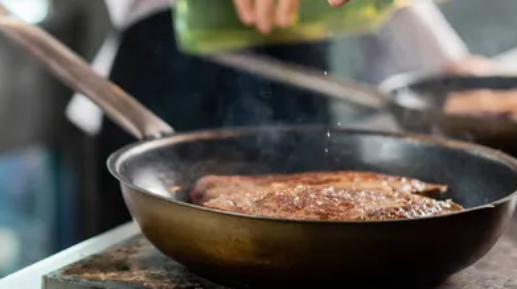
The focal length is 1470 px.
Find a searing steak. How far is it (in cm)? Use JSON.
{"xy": [323, 195], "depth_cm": 92.6}
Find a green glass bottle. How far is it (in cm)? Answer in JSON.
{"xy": [311, 21], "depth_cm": 156.4}
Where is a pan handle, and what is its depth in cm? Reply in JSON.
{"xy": [70, 67], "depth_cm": 106.3}
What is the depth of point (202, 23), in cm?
148.7
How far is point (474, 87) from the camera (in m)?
1.426
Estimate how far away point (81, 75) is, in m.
1.057
